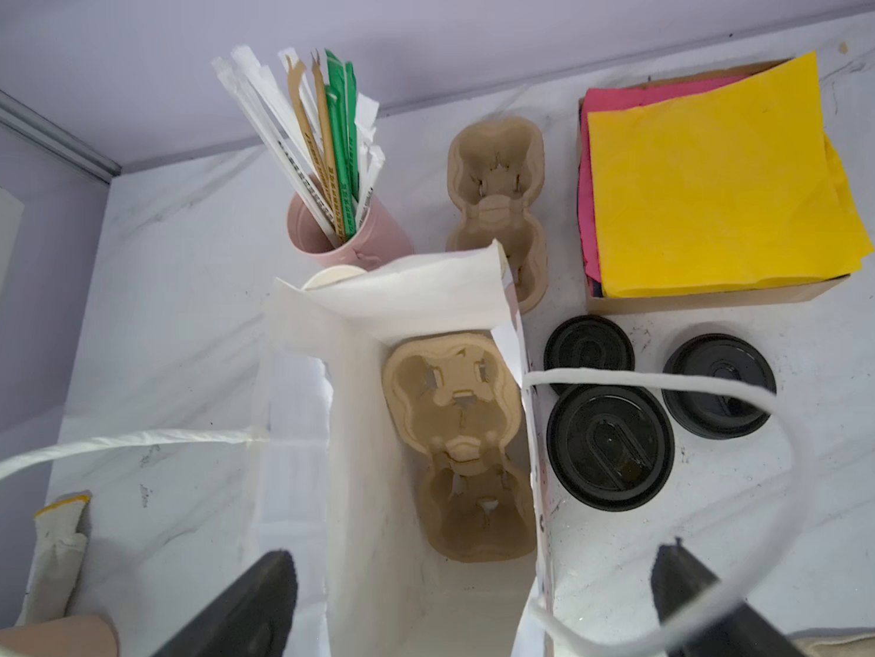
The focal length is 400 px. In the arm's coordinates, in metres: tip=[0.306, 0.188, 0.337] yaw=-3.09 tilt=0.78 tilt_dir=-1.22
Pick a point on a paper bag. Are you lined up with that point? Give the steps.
Paper bag: pixel (304, 428)
Going straight down, the gripper lands at: (555, 484)
Offset right in the picture ≈ -0.113 m
Offset up in the picture ≈ 0.039 m
Picture right, in the arm's axes = (cos(yaw), sin(yaw)) = (cos(-3.09), sin(-3.09)) = (-0.999, -0.052)
Picture up, in the arm's axes = (-sin(yaw), cos(yaw)) = (0.052, -0.999)
Move = offset right × picture right + offset up × picture up = -0.113 × (-0.999, -0.052) + 0.039 × (0.052, -0.999) = (0.115, -0.033) m
Goal = tip + move = (0.306, 0.188) + (0.115, -0.033) = (0.421, 0.155) m
Length of the move = √(0.115² + (-0.033)²) = 0.120 m
Lined up (within 0.02 m)? 0.120 ≥ 0.02, so no
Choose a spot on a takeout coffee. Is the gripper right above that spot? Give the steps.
Takeout coffee: pixel (610, 445)
Going straight down, the gripper lands at: (555, 484)
Offset right in the picture ≈ 0.047 m
Offset up in the picture ≈ 0.031 m
Picture right, in the arm's axes = (cos(yaw), sin(yaw)) = (cos(-3.09), sin(-3.09)) = (-0.999, -0.052)
Picture up, in the arm's axes = (-sin(yaw), cos(yaw)) = (0.052, -0.999)
Move = offset right × picture right + offset up × picture up = 0.047 × (-0.999, -0.052) + 0.031 × (0.052, -0.999) = (-0.045, -0.033) m
Goal = tip + move = (0.306, 0.188) + (-0.045, -0.033) = (0.261, 0.155) m
Length of the move = √((-0.045)² + (-0.033)²) = 0.056 m
Lined up (within 0.02 m)? 0.056 ≥ 0.02, so no
